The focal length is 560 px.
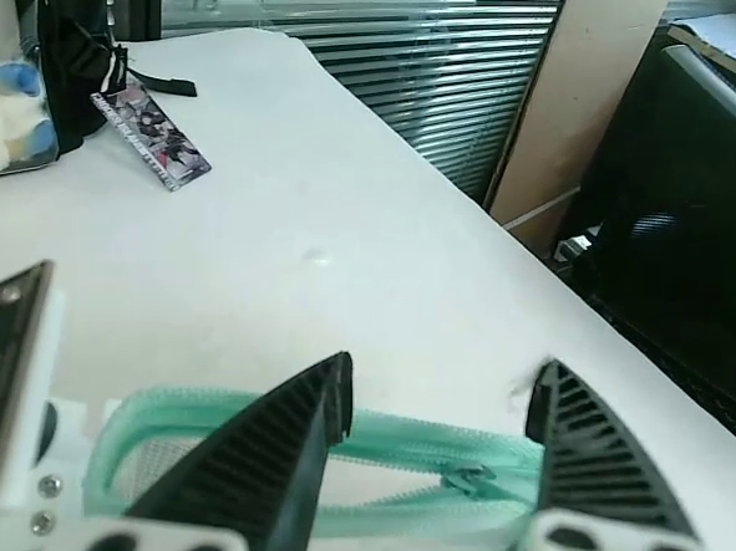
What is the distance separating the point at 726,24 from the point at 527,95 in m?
0.745

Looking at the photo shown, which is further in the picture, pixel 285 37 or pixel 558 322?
pixel 285 37

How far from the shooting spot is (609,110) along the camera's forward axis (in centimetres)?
129.1

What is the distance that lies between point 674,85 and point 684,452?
0.307 metres

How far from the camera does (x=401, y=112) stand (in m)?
1.007

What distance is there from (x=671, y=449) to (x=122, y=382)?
1.302ft

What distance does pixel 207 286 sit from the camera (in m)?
0.426

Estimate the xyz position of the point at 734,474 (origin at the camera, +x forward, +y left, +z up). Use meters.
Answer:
(0.420, -0.281, -0.153)

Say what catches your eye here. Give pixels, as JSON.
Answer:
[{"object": "zip slider", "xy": [466, 481]}]

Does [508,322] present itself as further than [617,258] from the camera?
No

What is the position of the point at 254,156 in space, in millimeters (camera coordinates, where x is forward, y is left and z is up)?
(548, 109, 115)

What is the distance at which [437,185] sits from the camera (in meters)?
0.585

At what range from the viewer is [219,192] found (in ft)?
1.644

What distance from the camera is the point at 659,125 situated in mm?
517

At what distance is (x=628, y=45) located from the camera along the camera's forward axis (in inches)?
45.56

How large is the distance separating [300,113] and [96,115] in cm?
20.4

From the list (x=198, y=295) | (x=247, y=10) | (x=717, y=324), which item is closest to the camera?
(x=198, y=295)

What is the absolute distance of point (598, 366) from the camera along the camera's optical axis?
465 mm
